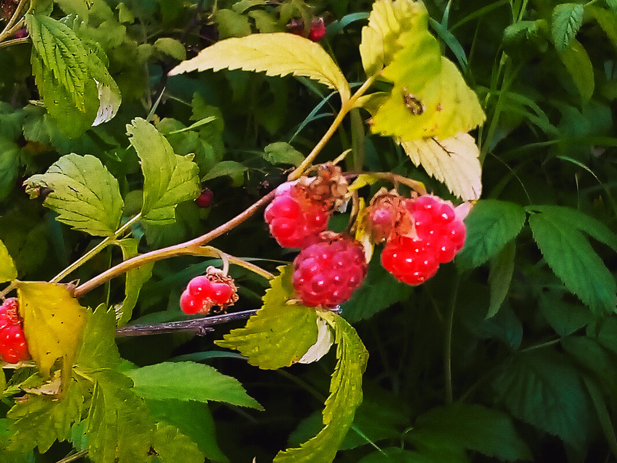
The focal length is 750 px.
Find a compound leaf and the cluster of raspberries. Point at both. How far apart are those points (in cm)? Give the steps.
Compound leaf: at (270, 58), depth ~ 16.6 cm
Cluster of raspberries: at (415, 234), depth ~ 17.0 cm
Gap in the image plane ~ 5.1 cm
Depth gap = 17.0 - 16.6 = 0.4 cm
Total distance = sqrt(gap in the image plane**2 + depth gap**2) = sqrt(5.1**2 + 0.4**2) = 5.1 cm
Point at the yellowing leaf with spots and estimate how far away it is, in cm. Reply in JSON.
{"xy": [51, 323], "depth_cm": 17.2}
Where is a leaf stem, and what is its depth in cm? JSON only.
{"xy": [177, 250], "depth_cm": 17.8}
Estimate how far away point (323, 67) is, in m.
0.173
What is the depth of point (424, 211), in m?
0.172
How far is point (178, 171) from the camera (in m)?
0.200
